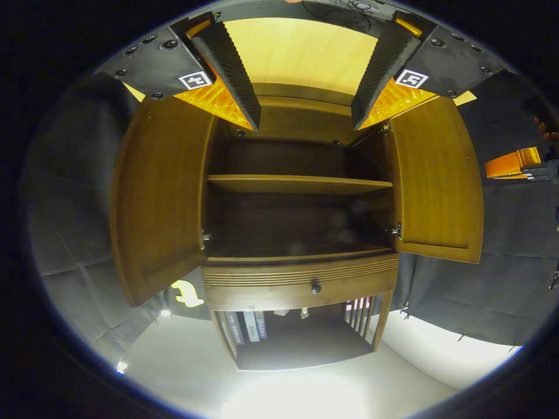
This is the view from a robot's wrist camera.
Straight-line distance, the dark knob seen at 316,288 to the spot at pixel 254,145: 27.7 in.
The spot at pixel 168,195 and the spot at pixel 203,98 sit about 8.9 in from each other.
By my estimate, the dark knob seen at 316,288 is 16.6 in from the camera.
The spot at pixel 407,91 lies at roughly 2.6 in from the camera.
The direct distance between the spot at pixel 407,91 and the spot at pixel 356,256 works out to 18.3 in.
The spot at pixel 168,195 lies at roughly 10.4 in from the camera.
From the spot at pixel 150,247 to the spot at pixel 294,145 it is 29.7 in.
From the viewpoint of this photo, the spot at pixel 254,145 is 31.6 in away.
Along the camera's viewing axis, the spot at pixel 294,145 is 31.8 in out.
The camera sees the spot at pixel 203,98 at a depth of 3.5 in.
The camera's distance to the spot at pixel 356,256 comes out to 17.8 in.
